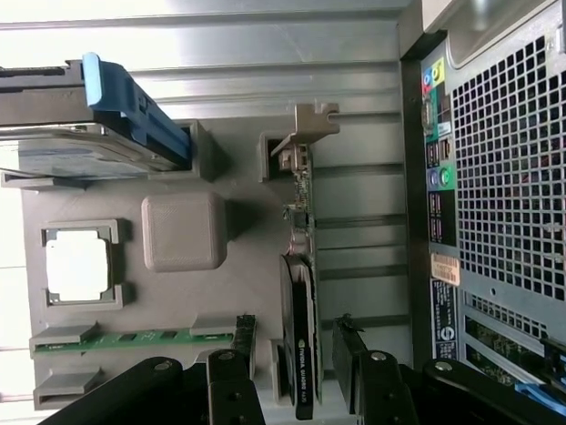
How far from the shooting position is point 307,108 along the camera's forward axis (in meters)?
0.149

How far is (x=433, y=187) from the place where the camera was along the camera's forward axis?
0.251 m

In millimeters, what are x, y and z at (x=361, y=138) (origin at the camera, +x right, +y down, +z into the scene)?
(61, -57, 278)

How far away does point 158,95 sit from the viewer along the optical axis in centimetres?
27.2

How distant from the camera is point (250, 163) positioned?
271 mm

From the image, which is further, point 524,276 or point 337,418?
point 337,418

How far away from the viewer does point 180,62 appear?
0.272 meters

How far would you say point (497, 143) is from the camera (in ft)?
0.604

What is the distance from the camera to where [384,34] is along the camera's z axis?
27.7cm

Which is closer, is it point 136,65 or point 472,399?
point 472,399

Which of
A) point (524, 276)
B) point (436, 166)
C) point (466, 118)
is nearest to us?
point (524, 276)

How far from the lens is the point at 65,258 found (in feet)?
0.810

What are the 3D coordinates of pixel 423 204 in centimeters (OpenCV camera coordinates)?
(10.2, -0.6, 26.0)

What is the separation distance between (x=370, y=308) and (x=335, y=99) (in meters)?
0.165

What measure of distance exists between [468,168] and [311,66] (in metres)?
0.139

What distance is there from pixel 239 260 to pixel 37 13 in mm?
242

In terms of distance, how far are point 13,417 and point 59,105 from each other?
284 millimetres

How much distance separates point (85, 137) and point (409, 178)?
21.0 centimetres

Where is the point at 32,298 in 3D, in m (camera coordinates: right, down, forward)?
(-0.187, 0.064, 0.262)

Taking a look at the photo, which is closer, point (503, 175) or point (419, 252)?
point (503, 175)

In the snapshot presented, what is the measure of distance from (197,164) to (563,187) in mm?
188

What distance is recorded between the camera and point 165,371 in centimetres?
9.4

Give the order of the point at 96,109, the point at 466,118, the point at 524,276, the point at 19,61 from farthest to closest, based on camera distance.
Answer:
the point at 19,61 → the point at 466,118 → the point at 524,276 → the point at 96,109
